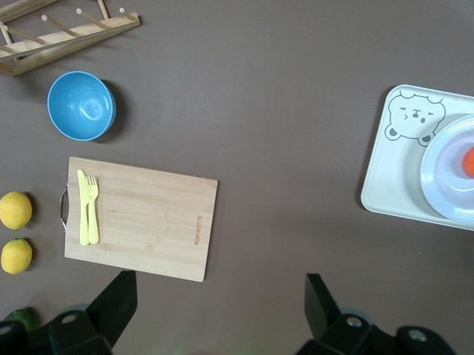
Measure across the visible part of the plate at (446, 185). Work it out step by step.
True size ≈ 19.3 cm
Edge pixels: (446, 126), (446, 217)
Apparent size = 217 - 126 = 91 px
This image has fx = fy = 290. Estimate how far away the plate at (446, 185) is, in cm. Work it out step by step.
Distance = focal length · true size / apparent size = 290 · 19.3 / 91 = 61.5 cm
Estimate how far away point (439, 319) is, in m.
0.65
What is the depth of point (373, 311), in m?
0.66
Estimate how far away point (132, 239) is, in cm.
65.0
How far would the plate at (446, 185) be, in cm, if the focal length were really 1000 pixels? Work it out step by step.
Distance = focal length · true size / apparent size = 1000 · 19.3 / 91 = 212.1 cm
